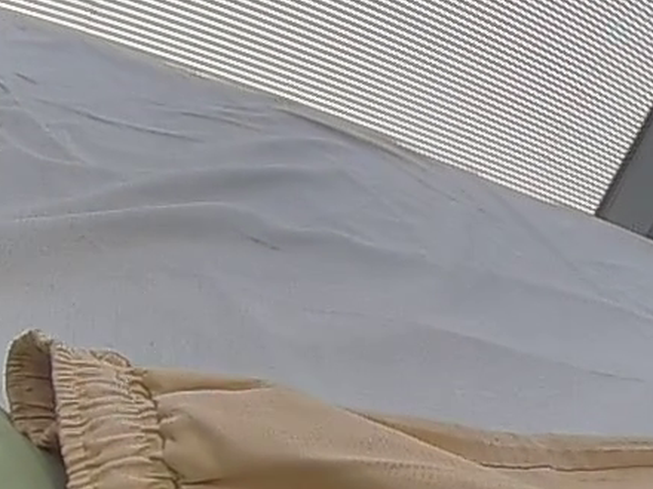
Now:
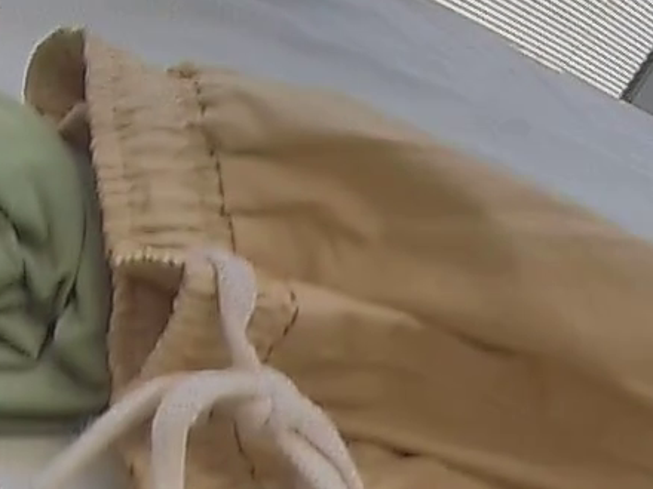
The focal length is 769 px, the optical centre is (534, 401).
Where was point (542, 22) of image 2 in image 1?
[512, 150]
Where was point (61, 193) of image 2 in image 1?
out of view
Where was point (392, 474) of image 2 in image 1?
out of view
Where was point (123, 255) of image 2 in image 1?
out of view
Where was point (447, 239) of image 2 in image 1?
out of view
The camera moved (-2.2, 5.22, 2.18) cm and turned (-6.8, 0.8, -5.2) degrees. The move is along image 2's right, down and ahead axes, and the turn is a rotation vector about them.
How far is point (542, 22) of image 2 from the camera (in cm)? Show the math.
Match in image 1: (512, 150)
Lens distortion: too large to triangulate
Estimated depth: about 130.7 cm
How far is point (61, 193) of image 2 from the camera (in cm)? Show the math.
Match in image 1: out of view, so can't triangulate
Estimated depth: about 16.7 cm
